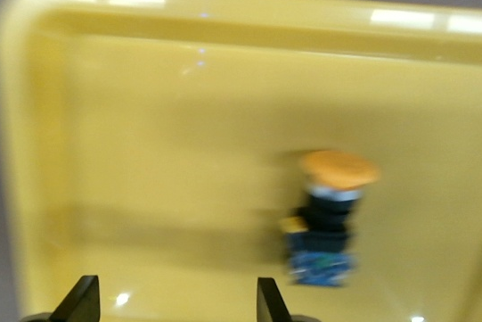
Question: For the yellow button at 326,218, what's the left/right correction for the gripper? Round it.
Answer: 8cm to the right.

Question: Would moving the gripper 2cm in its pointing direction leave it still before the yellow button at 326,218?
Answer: Yes.

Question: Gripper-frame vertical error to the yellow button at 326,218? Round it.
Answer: 3cm up.

